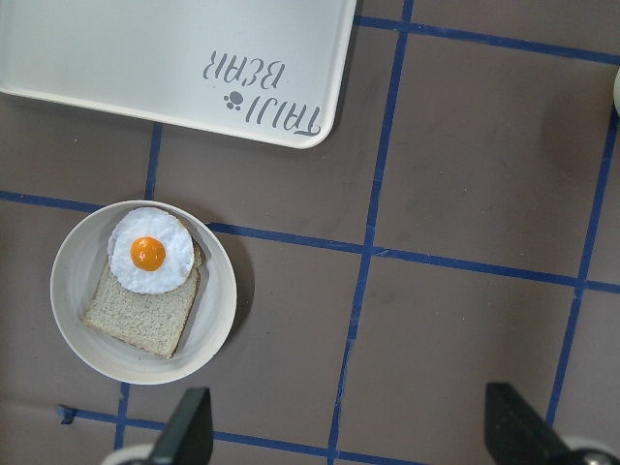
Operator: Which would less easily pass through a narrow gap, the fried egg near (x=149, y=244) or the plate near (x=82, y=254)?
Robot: the plate
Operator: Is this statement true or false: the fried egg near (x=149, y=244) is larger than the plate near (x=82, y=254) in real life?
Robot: false
